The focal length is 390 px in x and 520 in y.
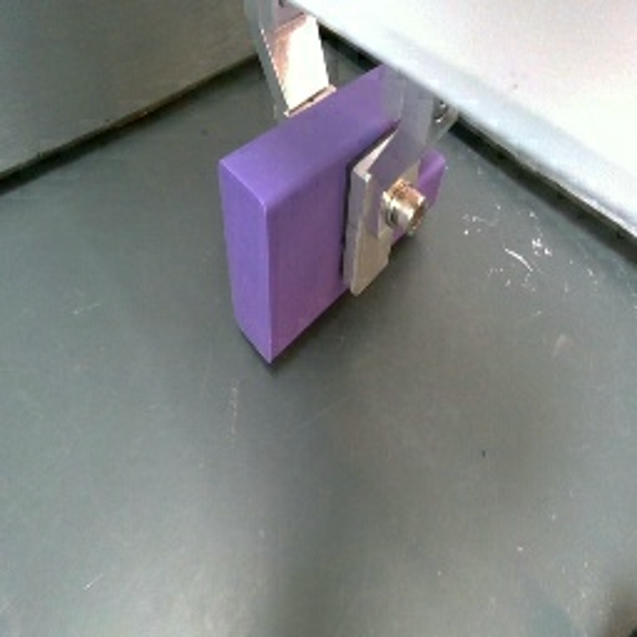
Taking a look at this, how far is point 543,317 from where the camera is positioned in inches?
6.57

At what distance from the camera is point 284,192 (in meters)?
0.112

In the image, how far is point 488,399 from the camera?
0.146 metres

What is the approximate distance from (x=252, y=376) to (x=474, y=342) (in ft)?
0.293

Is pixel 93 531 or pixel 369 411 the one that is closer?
pixel 93 531

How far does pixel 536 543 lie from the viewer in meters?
0.122

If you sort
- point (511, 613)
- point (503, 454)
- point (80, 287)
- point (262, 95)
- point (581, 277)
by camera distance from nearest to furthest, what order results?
point (511, 613)
point (503, 454)
point (80, 287)
point (581, 277)
point (262, 95)

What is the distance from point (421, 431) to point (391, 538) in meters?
0.031

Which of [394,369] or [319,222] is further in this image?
[394,369]

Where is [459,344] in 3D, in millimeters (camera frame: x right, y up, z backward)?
(60, -7, -157)

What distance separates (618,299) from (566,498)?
8.8cm

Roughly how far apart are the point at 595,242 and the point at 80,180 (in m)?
0.254

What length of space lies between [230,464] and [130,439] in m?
0.034

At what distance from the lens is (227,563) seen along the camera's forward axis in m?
0.113

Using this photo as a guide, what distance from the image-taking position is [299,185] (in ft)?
0.376

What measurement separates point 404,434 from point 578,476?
0.200 feet

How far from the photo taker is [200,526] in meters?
0.117

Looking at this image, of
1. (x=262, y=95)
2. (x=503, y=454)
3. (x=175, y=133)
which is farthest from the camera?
(x=262, y=95)

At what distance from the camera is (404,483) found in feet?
0.421

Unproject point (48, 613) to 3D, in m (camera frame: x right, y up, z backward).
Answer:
(-0.071, -0.059, -0.104)

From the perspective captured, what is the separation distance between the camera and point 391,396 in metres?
0.143

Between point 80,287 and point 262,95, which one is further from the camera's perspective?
point 262,95

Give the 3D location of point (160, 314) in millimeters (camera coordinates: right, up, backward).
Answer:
(-59, 2, -153)
